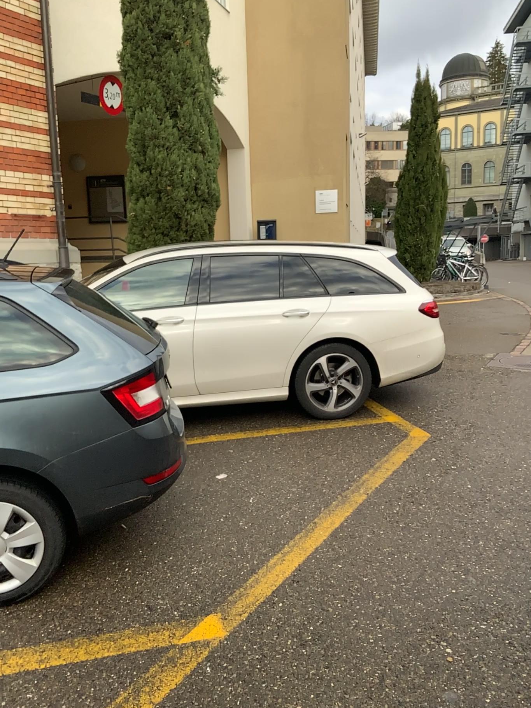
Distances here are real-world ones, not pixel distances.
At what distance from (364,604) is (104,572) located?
1.21 meters

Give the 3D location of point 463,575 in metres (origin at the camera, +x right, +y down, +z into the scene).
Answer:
(0.90, 1.01, 2.85)

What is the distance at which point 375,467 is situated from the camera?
4118 millimetres

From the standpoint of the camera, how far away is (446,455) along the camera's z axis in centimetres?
427

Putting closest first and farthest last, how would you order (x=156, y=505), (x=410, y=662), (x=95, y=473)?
(x=410, y=662), (x=95, y=473), (x=156, y=505)

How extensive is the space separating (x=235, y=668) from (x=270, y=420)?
278 cm

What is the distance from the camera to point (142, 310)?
15.6 feet

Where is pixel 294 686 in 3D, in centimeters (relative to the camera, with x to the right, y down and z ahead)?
(10, 117, 221)

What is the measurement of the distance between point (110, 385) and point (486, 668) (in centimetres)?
186

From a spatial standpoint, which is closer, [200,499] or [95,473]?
[95,473]

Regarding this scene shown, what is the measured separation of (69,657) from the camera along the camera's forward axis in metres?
2.35

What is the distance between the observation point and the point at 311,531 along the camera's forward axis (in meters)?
3.31

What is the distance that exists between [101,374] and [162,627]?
1079 mm

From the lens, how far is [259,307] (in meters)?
4.97

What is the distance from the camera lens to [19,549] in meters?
2.71

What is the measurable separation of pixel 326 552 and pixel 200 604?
0.71 metres

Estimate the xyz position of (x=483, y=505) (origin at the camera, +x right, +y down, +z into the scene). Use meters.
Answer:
(1.23, 0.85, 3.53)

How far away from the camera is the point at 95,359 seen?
2772 mm

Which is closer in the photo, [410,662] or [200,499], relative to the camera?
[410,662]

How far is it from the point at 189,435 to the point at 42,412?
2183mm

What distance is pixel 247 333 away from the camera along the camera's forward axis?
4.90 meters

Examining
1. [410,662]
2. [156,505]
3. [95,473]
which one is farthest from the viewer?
[156,505]
